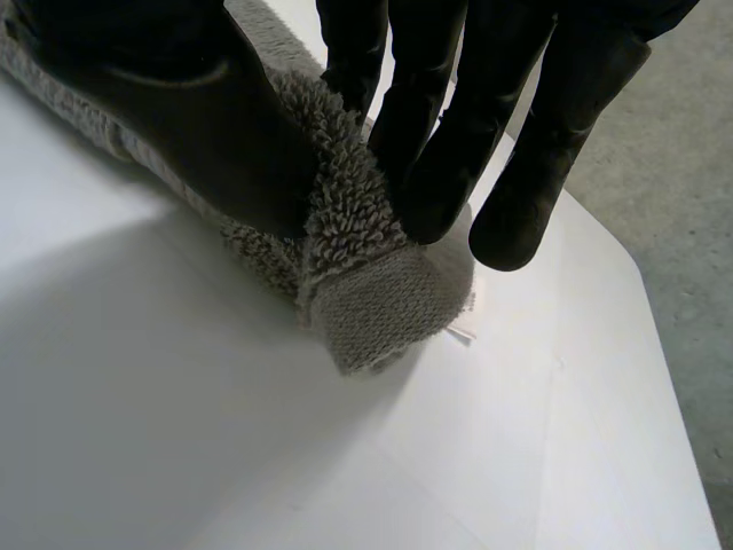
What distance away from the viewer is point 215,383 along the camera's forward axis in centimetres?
11.2

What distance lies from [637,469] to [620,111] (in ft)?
1.482

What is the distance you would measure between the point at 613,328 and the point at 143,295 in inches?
12.69

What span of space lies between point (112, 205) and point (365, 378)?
9.0 centimetres

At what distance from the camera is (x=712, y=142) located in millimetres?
504

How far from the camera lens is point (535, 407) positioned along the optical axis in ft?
0.637

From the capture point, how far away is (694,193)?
529 millimetres

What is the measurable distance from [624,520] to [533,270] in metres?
0.148

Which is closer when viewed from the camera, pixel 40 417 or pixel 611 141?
pixel 40 417

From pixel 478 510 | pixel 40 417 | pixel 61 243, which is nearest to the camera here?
pixel 40 417

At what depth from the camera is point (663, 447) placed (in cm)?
25.8

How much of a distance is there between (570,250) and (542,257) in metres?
0.082

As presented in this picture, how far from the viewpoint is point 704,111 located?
49.7 centimetres

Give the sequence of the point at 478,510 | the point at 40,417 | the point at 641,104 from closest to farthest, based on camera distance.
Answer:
the point at 40,417, the point at 478,510, the point at 641,104

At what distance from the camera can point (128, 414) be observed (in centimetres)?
9.7

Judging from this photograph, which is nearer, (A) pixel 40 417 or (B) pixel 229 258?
(A) pixel 40 417

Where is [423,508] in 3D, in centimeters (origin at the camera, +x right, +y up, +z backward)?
(1.7, -6.8, -12.9)

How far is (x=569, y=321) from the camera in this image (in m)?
0.279

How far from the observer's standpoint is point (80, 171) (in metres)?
0.129

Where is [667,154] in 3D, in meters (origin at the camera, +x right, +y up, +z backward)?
(0.358, 0.138, -0.526)

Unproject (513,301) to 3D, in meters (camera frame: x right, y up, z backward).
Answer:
(0.082, -0.017, -0.244)

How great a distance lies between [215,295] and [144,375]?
0.102 ft

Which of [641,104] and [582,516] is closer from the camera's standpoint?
[582,516]
